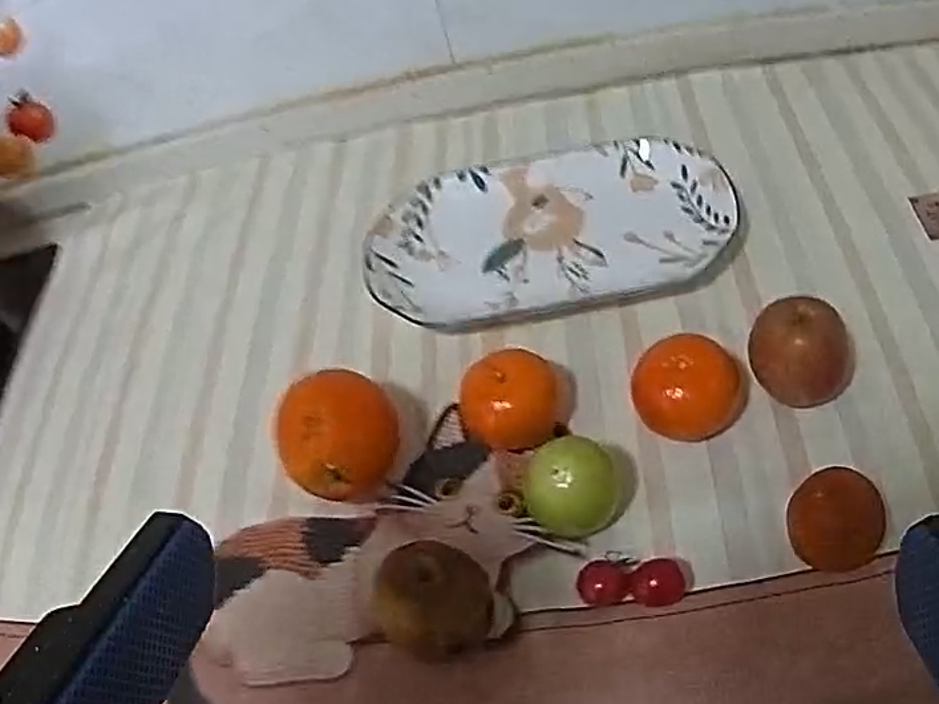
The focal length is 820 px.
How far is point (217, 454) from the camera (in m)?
0.537
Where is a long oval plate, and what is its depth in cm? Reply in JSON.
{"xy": [416, 233], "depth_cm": 63.5}
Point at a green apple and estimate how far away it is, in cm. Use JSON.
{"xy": [574, 485], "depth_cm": 42.8}
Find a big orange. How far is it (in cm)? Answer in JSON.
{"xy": [338, 431], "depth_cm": 45.7}
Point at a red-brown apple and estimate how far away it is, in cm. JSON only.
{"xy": [801, 348], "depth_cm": 45.8}
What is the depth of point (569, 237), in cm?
61.5
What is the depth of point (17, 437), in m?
0.575
